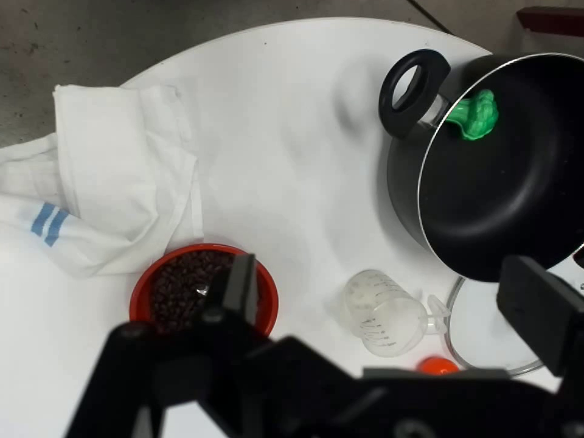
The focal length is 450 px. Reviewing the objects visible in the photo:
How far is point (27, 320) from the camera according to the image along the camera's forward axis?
0.528 metres

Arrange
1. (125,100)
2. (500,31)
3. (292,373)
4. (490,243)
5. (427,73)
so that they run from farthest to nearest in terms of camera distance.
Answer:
(500,31) → (490,243) → (125,100) → (427,73) → (292,373)

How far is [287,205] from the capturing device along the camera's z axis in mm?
545

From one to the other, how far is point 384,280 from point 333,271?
6.7 cm

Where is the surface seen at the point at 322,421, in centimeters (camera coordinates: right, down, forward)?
(0.5, 3.6, 7.8)

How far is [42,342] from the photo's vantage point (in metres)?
0.540

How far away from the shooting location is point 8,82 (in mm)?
1298

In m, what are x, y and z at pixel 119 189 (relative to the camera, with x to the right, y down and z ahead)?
(-0.189, -0.032, 0.489)

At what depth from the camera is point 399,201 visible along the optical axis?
50.6 cm

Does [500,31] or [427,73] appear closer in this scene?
[427,73]

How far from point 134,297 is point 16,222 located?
13.9cm

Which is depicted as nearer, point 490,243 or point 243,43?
point 243,43

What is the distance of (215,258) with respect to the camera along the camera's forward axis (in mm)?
515

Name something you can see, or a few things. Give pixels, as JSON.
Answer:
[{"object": "transparent measuring cup", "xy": [382, 312]}]

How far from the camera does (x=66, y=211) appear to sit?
50.0cm

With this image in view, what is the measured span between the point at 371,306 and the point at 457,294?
0.578 feet

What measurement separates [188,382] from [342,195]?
457 mm

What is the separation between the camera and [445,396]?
0.091m
